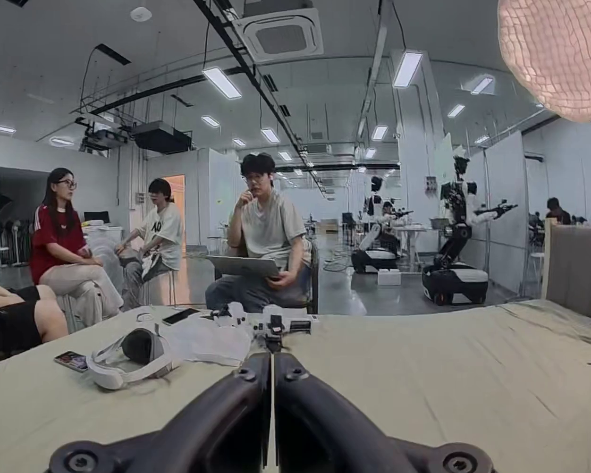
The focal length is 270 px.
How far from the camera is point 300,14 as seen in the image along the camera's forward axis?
94.65 inches

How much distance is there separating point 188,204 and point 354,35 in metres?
6.020

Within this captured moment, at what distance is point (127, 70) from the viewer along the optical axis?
484.6cm

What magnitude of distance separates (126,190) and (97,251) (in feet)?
18.345

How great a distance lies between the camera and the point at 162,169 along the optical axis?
23.084ft

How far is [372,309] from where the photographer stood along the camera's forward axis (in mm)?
2549

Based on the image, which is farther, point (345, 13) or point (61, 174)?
point (345, 13)

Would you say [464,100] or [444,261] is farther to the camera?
[464,100]

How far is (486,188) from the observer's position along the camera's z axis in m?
2.990

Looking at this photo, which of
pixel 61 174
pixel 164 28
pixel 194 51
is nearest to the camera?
pixel 61 174

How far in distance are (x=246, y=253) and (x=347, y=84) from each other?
6288 millimetres

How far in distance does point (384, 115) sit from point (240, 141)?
4.371 m

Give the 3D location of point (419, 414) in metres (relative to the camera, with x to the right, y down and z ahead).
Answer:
(0.257, 0.353, 0.425)

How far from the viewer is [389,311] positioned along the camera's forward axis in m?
2.425

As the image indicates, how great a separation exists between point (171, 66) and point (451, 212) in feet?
20.333

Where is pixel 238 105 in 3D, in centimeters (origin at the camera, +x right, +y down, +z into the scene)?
(-153.8, -368.4, 681.2)

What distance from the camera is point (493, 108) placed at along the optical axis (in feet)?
18.843

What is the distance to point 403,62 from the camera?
354.7 centimetres

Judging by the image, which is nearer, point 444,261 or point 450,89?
point 444,261

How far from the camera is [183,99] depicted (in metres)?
6.563

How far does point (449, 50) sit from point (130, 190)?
29.854 ft

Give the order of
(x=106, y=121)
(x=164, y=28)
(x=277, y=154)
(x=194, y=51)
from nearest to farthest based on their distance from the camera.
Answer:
1. (x=164, y=28)
2. (x=194, y=51)
3. (x=106, y=121)
4. (x=277, y=154)

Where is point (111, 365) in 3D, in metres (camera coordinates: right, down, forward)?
(-0.498, 0.358, 0.560)
